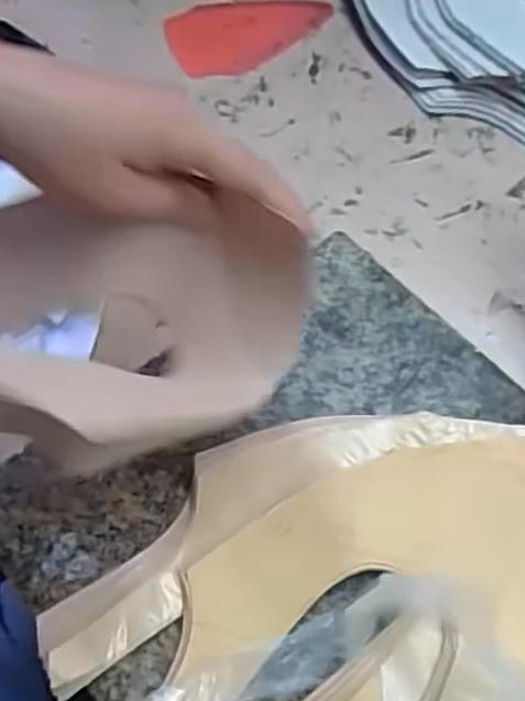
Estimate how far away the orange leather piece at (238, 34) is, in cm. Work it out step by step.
Edges: (163, 31), (331, 17)
Actual span ~ 14.4 cm
Span in the image = sqrt((331 - 163)**2 + (31 - 17)**2) = 169 px
Focal length ~ 720 px
Distance = focal length * actual span / span in the image = 720 * 14.4 / 169 = 61.3 cm
